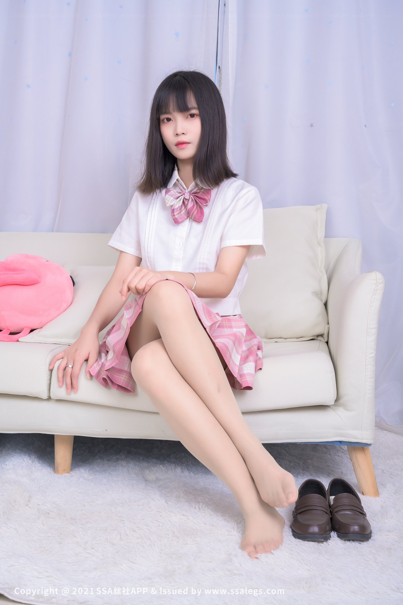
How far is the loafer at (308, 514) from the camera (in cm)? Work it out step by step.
Opposite edges: (312, 478), (311, 541)
Actual span ≈ 15.3 cm
Span in pixels = sqrt((312 - 311)^2 + (541 - 478)^2) = 63 px
Focal length ≈ 700 px
Distance from the camera = focal length * actual span / span in pixels = 700 * 15.3 / 63 = 170.0 cm
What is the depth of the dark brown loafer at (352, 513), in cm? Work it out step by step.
Opposite edges: (333, 478), (358, 540)
Actual span ≈ 16.4 cm
Span in pixels = sqrt((358 - 333)^2 + (540 - 478)^2) = 67 px
Distance from the camera = focal length * actual span / span in pixels = 700 * 16.4 / 67 = 171.3 cm
